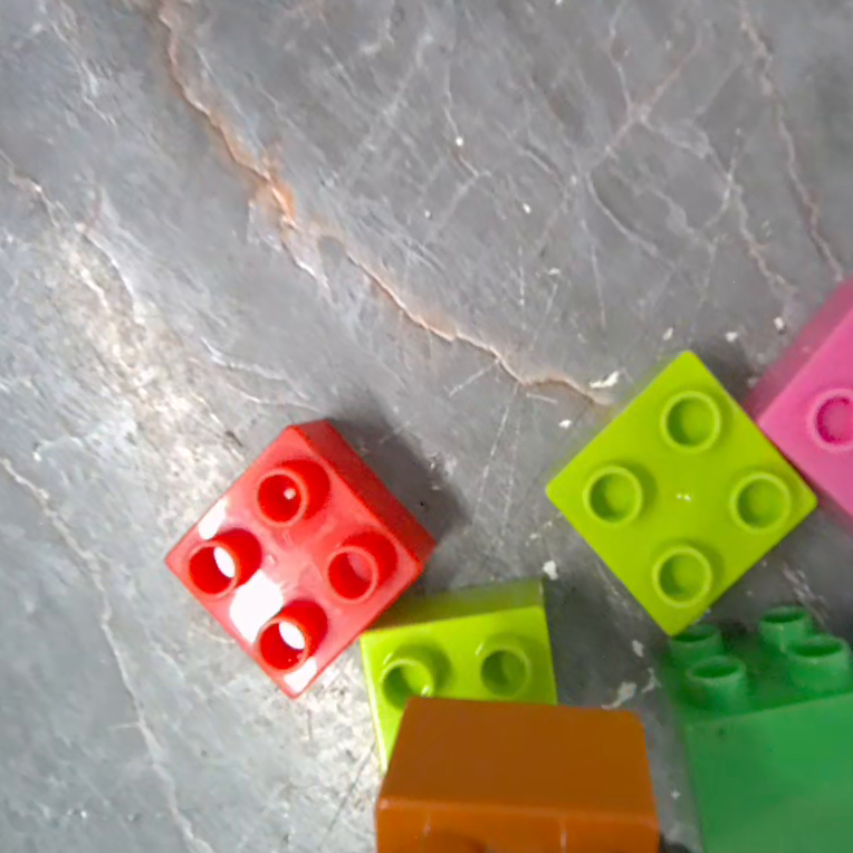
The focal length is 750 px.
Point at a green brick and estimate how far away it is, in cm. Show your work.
Position in the image: (681, 495)
Edge pixels: (605, 561), (756, 427)
Span in the image = √((756 − 605)² + (561 − 427)²) = 202 px
Physical span ≈ 3.1 cm
Distance from the camera = focal length × physical span / span in the image = 750 × 3.1 / 202 = 11.5 cm
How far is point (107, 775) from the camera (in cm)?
14.9
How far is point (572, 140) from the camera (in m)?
0.134
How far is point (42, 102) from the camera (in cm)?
13.8
